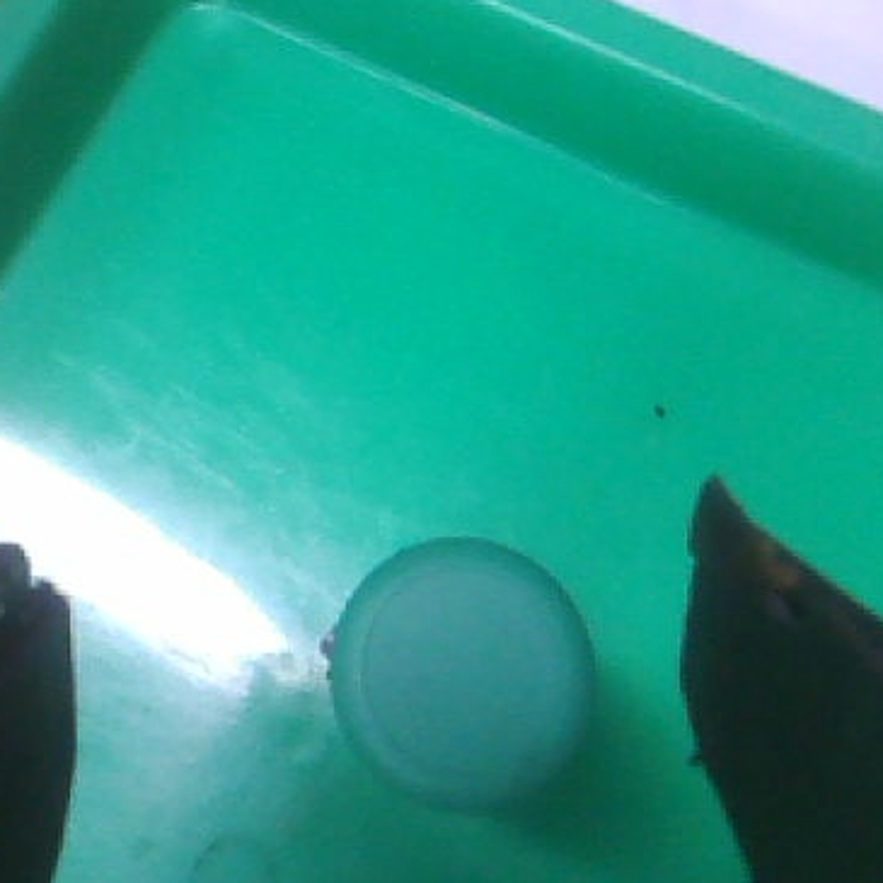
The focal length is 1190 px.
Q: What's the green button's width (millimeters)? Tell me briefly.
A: Looks like 37 mm.
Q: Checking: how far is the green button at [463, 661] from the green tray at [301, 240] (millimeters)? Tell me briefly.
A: Close to 123 mm.
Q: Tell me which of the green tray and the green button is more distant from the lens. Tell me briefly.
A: The green tray, by depth.
